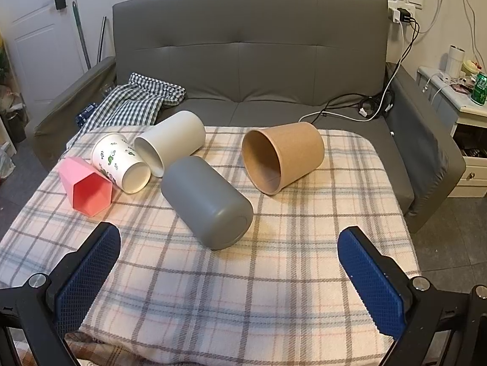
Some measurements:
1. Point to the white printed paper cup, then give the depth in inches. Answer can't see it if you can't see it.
(x=120, y=162), 13.5 inches
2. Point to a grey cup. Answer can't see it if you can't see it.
(x=207, y=200)
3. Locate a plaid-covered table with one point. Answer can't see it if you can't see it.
(x=230, y=290)
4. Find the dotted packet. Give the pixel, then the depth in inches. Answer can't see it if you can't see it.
can't see it
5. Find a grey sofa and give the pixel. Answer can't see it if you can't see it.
(x=252, y=55)
